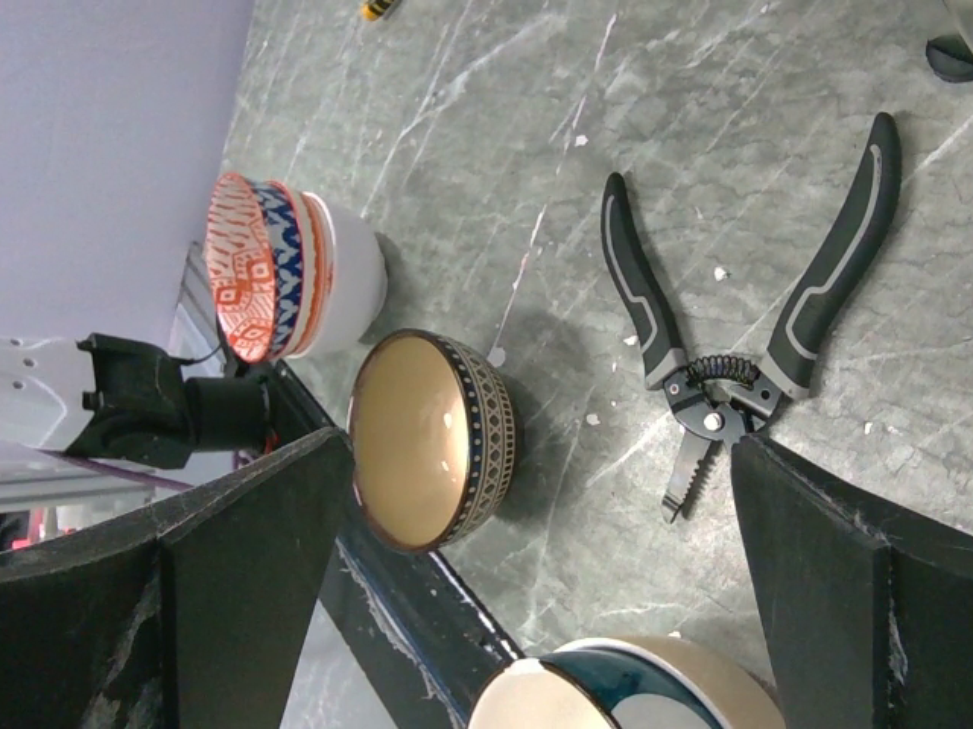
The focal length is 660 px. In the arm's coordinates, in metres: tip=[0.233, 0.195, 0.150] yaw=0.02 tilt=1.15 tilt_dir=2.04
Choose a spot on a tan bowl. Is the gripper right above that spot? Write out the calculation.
Tan bowl: at (432, 410)
Spot straight below the gripper: (813, 435)
Gap right in the picture: about -0.209 m
Gap up in the picture: about 0.012 m
Picture right, in the arm's axes = (cos(yaw), sin(yaw)) = (cos(0.02), sin(0.02)) = (1.000, 0.020)
Picture up, in the arm's axes = (-sin(yaw), cos(yaw)) = (-0.020, 1.000)
Move = gap right * picture right + gap up * picture up = -0.209 * (1.000, 0.020) + 0.012 * (-0.020, 1.000) = (-0.209, 0.008) m
Target = tip + move = (0.233, 0.195) + (-0.209, 0.008) = (0.024, 0.203) m
Length of the move = sqrt((-0.209)^2 + 0.008^2) = 0.209 m
Lined up (within 0.02 m)? 0.209 >= 0.02, so no
